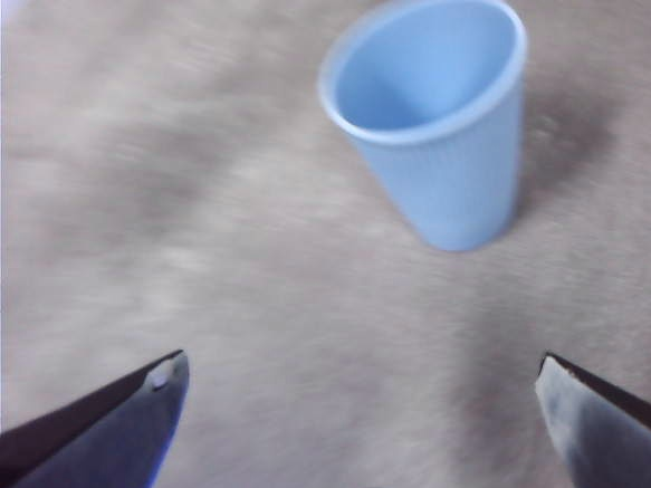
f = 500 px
What's the left/right, up/down, in/out move that gets the jaws onto the cup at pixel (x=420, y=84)? Answer in a sentence.
It needs 0.027 m to the right, 0.066 m up and 0.149 m forward.
